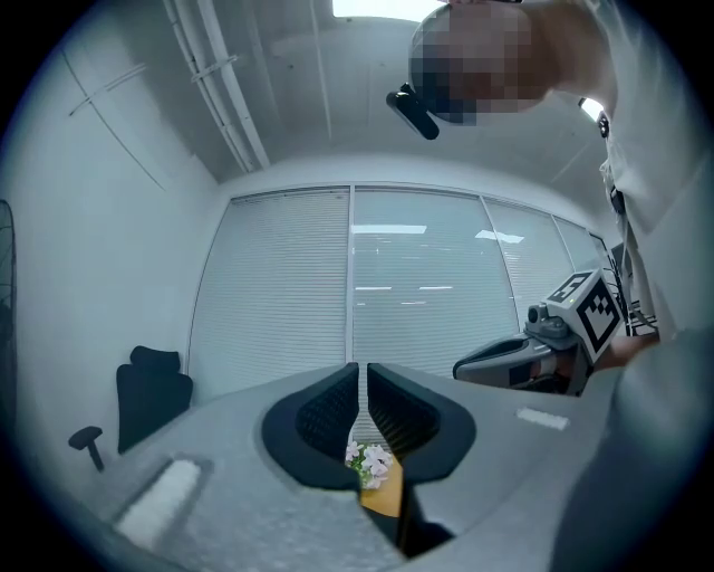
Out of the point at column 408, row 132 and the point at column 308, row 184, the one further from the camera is the point at column 408, row 132.
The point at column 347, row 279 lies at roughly 95.7 cm from the camera.
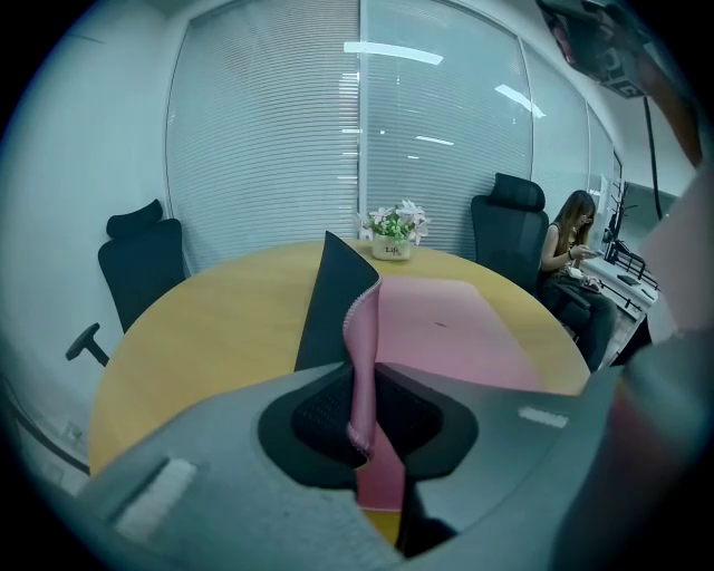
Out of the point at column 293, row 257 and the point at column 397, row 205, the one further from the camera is the point at column 293, row 257.
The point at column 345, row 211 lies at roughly 76.8 cm from the camera.
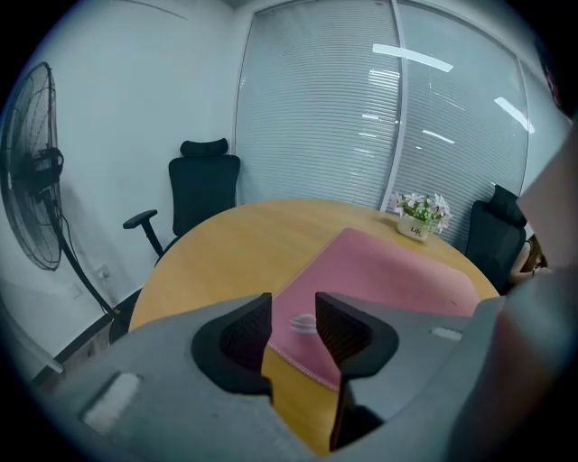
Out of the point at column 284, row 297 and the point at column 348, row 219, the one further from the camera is the point at column 348, row 219.
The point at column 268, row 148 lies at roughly 84.6 cm from the camera.
